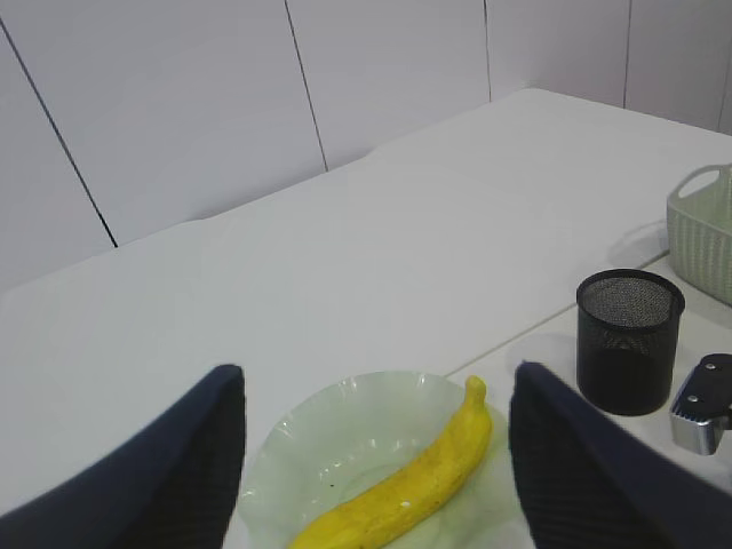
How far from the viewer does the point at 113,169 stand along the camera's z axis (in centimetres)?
89.8

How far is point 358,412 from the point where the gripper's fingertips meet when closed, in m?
0.412

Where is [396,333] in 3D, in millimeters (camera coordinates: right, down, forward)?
(34, 91, 652)

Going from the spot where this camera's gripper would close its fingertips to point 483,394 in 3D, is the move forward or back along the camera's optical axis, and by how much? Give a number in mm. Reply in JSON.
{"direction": "forward", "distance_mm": 326}

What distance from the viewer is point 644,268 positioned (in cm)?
68.0

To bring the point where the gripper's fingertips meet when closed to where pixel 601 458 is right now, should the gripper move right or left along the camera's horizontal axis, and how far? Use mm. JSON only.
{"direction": "right", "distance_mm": 31}

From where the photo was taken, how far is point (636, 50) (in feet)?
4.418

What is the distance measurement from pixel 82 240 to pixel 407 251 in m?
0.536

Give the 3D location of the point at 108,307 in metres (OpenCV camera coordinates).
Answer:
(-0.369, 0.074, 0.807)

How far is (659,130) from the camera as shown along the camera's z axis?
965 mm

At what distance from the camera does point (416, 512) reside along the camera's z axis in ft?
1.445

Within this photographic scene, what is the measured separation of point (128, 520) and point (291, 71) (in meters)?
0.971

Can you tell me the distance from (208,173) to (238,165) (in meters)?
0.054

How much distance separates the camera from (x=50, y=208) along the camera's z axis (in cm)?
87.9

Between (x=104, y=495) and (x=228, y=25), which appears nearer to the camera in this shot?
(x=104, y=495)

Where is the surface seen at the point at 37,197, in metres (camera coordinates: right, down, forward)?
(-0.501, -0.088, 0.862)

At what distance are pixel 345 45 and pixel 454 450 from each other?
763mm

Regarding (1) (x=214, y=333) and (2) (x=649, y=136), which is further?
(2) (x=649, y=136)

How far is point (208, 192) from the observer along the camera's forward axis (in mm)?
991

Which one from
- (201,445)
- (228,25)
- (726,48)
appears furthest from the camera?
(726,48)

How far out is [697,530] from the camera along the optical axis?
6.3cm

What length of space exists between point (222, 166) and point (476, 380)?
685 mm

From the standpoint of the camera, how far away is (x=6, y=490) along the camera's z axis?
56.3 centimetres

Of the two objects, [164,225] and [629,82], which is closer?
[164,225]

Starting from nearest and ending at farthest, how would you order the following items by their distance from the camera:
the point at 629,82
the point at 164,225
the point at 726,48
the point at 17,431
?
1. the point at 17,431
2. the point at 164,225
3. the point at 629,82
4. the point at 726,48

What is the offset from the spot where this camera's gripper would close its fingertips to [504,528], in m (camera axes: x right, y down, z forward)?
(0.104, 0.179, 0.316)

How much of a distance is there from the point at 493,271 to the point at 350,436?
30.7 cm
